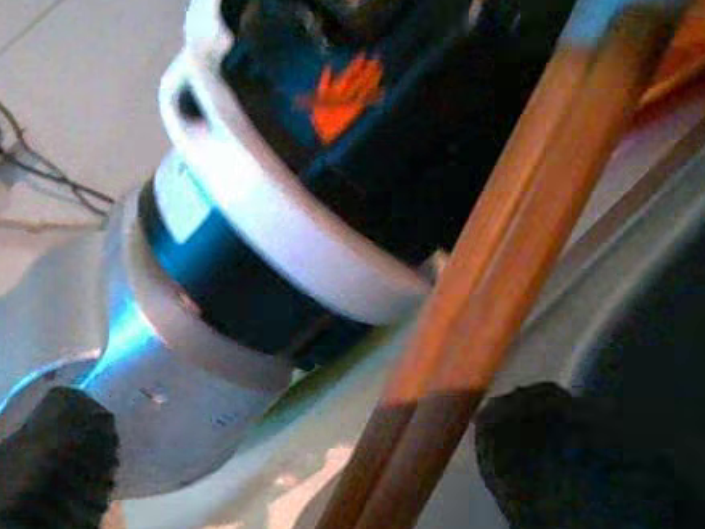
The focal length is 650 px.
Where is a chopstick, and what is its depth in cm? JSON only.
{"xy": [578, 110], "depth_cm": 6.8}
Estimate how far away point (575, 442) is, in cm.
7.9
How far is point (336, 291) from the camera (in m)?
0.10
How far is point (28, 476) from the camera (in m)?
0.07
